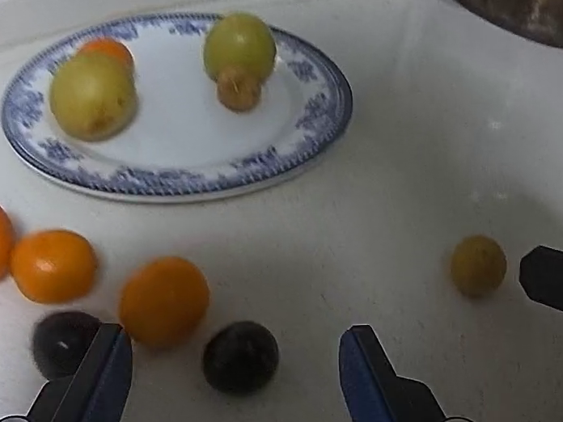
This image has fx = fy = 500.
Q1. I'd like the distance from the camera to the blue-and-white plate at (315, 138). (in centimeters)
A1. The camera is 26.4 cm from the blue-and-white plate at (315, 138).

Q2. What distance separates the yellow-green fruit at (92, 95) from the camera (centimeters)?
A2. Depth: 24.4 cm.

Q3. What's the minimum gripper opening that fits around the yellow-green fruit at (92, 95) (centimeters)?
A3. Best guess: 4.6 cm.

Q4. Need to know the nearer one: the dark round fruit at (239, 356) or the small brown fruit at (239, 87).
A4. The dark round fruit, by the look of it.

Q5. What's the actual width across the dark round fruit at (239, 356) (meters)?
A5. I'd estimate 0.028 m.

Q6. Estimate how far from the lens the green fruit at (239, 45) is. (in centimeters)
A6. Looks like 29.8 cm.

